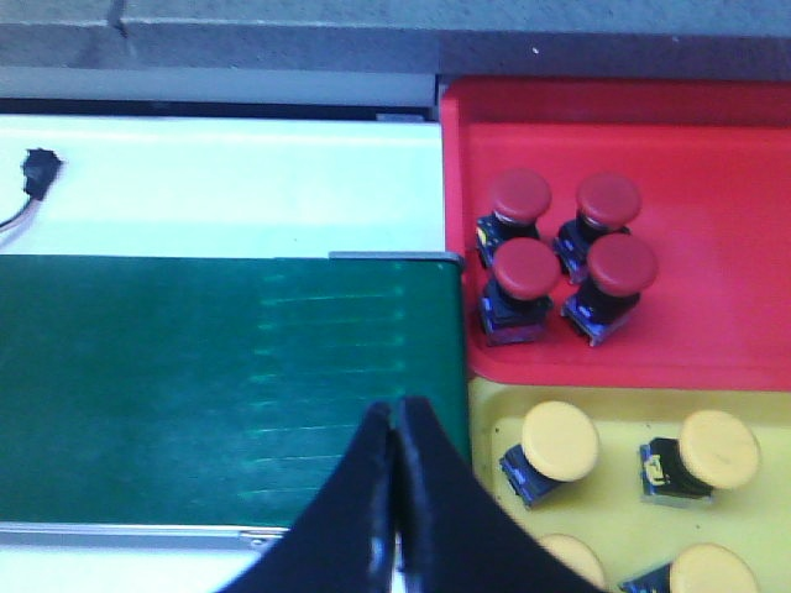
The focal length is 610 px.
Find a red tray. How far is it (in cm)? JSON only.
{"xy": [705, 147], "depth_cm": 48.0}
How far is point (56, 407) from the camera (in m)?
0.311
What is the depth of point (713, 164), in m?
0.471
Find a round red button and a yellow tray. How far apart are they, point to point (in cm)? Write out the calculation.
Round red button: pixel (525, 266), depth: about 34.1 cm
Yellow tray: pixel (633, 536), depth: about 34.0 cm
Difference in the image plane: about 16.1 cm
Depth difference = 34.1 - 34.0 = 0.1 cm
Total distance = sqrt(difference in the image plane^2 + depth difference^2) = sqrt(16.1^2 + 0.1^2) = 16.1 cm
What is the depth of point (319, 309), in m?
0.338
